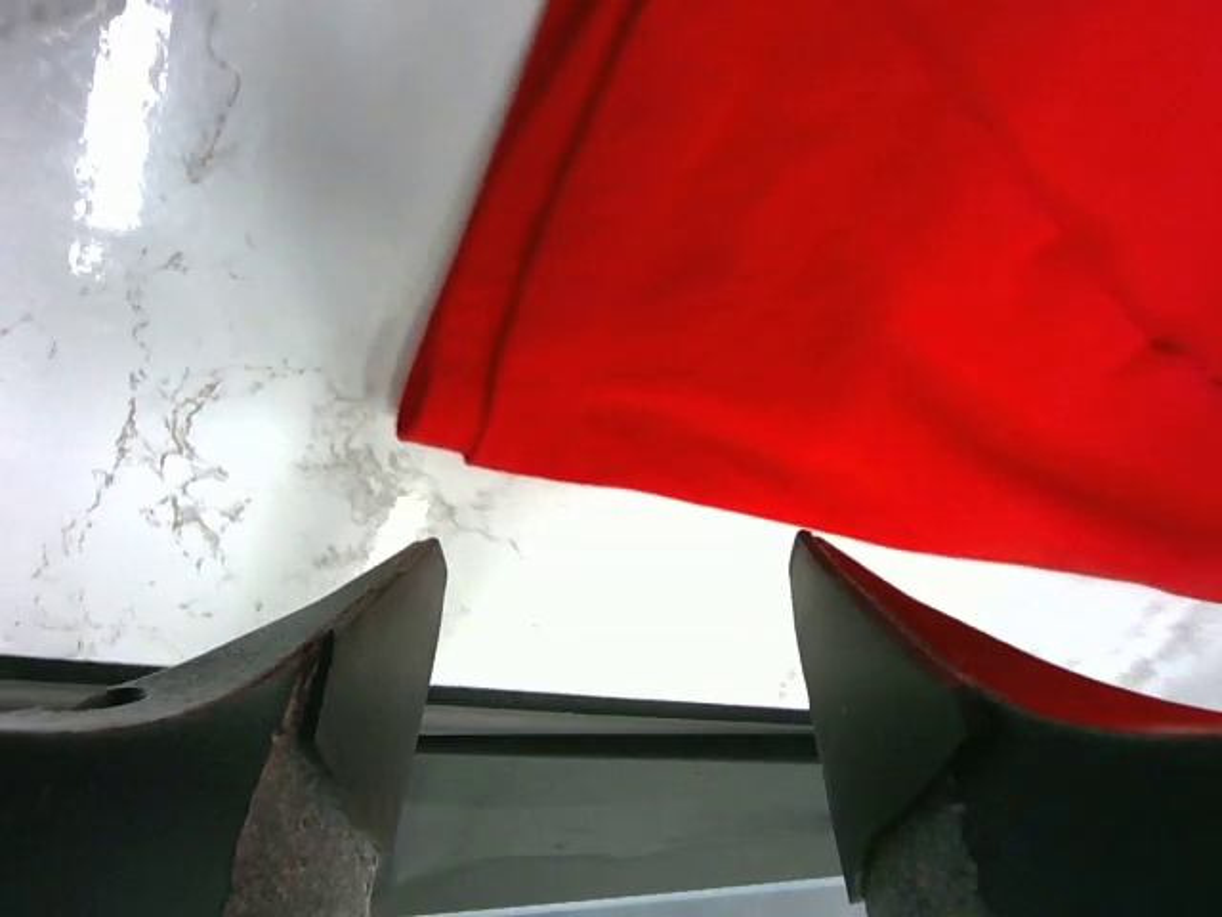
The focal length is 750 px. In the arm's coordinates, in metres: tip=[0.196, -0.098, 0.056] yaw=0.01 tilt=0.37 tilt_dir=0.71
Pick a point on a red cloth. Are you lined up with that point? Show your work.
Red cloth: pixel (860, 268)
Spot straight below the gripper: (559, 426)
Error right in the picture ≈ 0.078 m
Error up in the picture ≈ 0.032 m
Picture right, in the arm's axes = (cos(yaw), sin(yaw)) = (cos(0.01), sin(0.01)) = (1.000, 0.010)
Picture up, in the arm's axes = (-sin(yaw), cos(yaw)) = (-0.010, 1.000)
Move = error right × picture right + error up × picture up = 0.078 × (1.000, 0.010) + 0.032 × (-0.010, 1.000) = (0.078, 0.033) m
New position = tip + move = (0.196, -0.098) + (0.078, 0.033) = (0.274, -0.065) m
Distance to move = √(0.078² + 0.033²) = 0.085 m
Lined up (within 0.02 m)? 0.085 ≥ 0.02, so no
